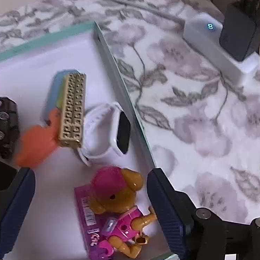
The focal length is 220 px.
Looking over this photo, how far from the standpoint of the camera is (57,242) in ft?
0.577

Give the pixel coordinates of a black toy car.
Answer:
(7, 127)

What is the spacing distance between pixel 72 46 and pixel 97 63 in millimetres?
55

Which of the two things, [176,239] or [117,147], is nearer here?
[176,239]

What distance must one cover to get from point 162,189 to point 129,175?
78mm

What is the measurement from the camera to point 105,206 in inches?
6.52

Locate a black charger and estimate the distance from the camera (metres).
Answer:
[240,32], 0.200 metres

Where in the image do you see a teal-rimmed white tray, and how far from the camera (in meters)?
(44, 217), 0.186 meters

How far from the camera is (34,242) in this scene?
0.572 feet

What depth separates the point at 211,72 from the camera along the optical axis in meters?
0.263

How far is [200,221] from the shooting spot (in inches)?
2.92

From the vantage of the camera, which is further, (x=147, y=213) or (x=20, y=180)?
(x=147, y=213)

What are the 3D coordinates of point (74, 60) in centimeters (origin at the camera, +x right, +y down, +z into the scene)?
(-7.4, -9.5, 27.6)

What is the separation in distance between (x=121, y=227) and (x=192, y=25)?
262 mm

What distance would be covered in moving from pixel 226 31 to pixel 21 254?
32.8cm

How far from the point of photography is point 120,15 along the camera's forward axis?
12.68 inches

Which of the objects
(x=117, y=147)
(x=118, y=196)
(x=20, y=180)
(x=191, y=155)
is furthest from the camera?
(x=191, y=155)

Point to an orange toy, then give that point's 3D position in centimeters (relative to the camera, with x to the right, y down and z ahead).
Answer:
(38,142), at (-8.9, 1.3, 19.8)

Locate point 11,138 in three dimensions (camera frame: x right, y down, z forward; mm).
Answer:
(-124, 11, 204)

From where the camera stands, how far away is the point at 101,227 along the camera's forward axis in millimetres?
172

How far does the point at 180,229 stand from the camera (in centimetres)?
7.4

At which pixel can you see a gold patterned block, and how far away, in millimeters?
(73, 119), 194 millimeters

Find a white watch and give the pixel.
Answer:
[110,135]
